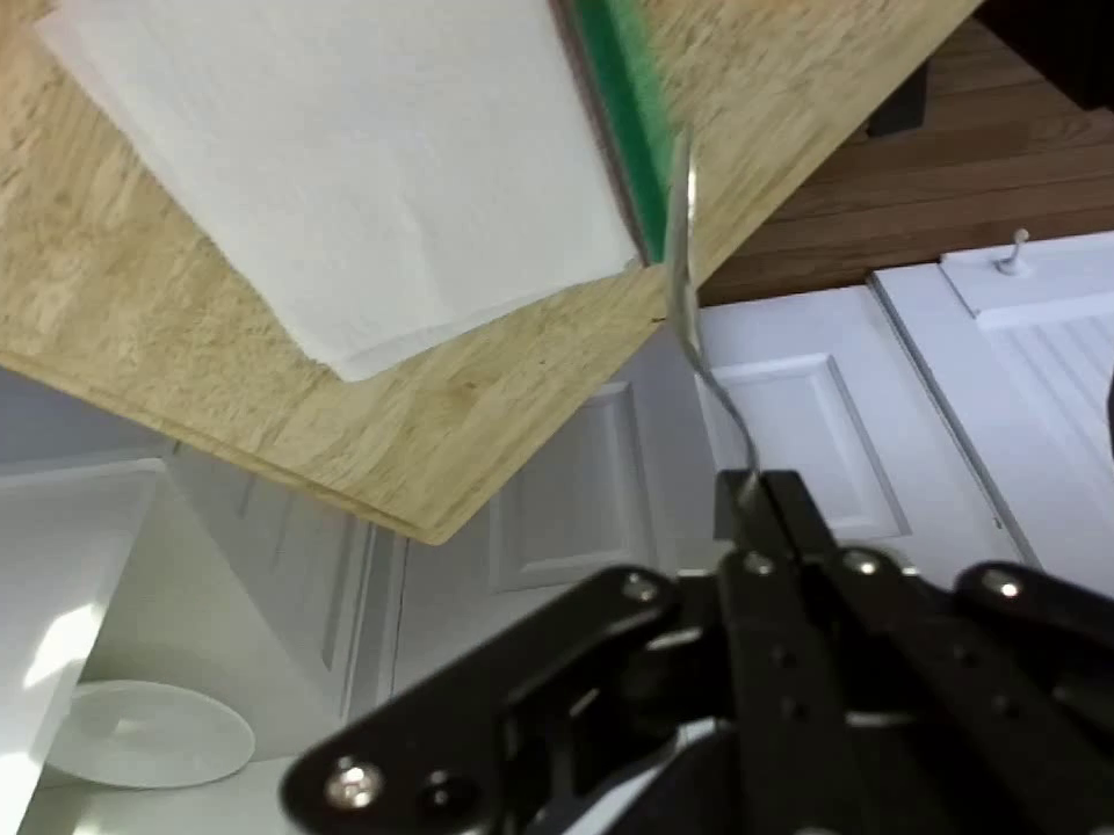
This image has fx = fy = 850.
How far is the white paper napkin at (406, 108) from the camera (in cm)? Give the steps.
Physical size: about 15.3 cm
Edge pixels: (179, 204), (560, 44)
Apparent size = sqrt((560 - 179)^2 + (204 - 44)^2) = 413 px
Depth = focal length * physical size / apparent size = 850 * 15.3 / 413 = 31.5 cm
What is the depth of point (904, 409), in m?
1.238
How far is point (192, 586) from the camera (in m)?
0.607
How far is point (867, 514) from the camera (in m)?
1.115
